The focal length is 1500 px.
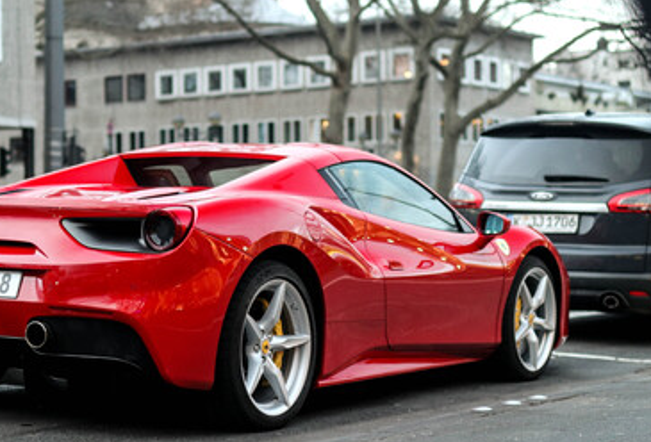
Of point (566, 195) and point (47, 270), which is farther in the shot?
point (566, 195)

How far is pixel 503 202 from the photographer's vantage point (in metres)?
11.0

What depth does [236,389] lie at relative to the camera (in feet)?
20.3

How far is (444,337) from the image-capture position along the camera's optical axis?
776cm

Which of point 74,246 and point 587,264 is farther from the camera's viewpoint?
point 587,264

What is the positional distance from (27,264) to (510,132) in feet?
19.1

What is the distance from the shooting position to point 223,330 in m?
6.11

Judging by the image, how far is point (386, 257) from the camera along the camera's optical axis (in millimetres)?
7264

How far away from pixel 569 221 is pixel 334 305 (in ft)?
14.3

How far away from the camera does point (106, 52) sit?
52.6m

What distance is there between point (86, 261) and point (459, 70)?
39041mm

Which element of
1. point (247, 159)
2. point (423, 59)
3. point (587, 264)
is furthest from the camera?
point (423, 59)

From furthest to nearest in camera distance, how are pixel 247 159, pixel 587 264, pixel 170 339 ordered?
pixel 587 264 > pixel 247 159 > pixel 170 339

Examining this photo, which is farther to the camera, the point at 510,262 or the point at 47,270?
the point at 510,262

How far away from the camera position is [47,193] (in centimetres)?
658

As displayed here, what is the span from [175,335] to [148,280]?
0.24 meters

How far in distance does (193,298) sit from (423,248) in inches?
76.2

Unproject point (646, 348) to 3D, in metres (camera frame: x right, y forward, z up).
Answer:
(2.28, 10.74, -0.91)

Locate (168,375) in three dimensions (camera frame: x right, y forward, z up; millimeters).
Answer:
(-621, 5926, -611)

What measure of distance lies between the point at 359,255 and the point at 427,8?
3655cm

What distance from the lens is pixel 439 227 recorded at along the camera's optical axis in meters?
7.94

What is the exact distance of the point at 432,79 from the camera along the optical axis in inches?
2965

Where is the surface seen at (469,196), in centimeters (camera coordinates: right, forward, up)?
(106, 1110, 18)
